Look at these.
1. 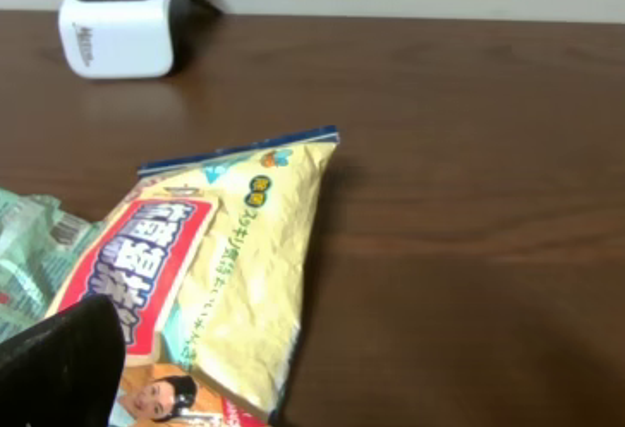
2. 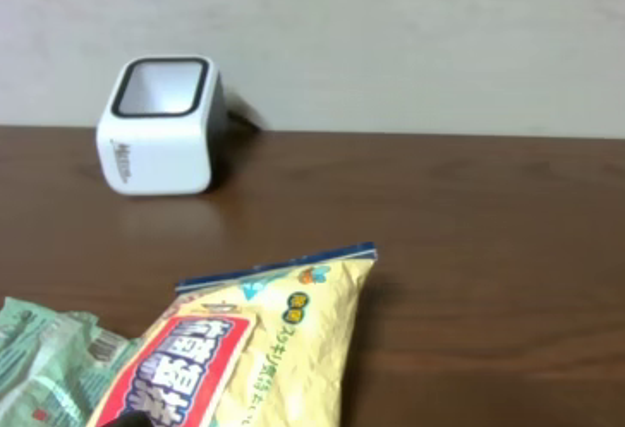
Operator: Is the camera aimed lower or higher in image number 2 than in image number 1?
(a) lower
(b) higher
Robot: (b) higher
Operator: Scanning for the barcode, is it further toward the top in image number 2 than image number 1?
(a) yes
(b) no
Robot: (b) no
